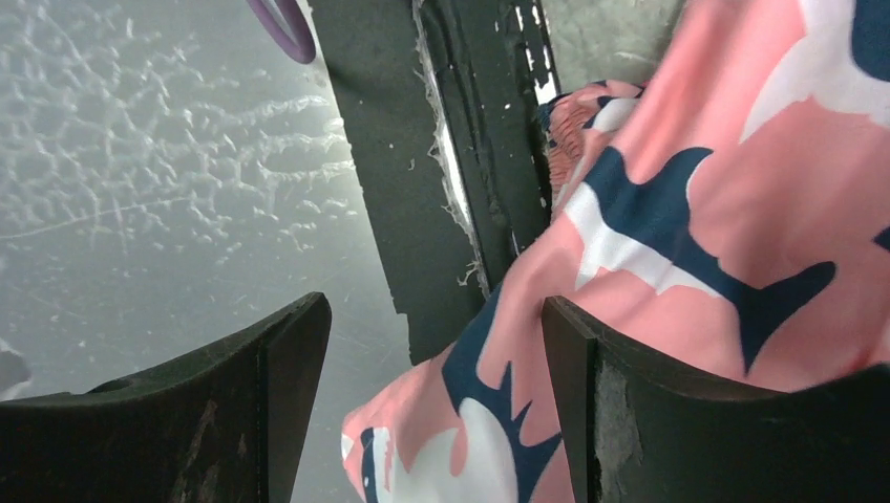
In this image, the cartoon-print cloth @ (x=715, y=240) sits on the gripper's right.
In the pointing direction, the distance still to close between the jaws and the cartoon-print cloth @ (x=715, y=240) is 2.4 centimeters.
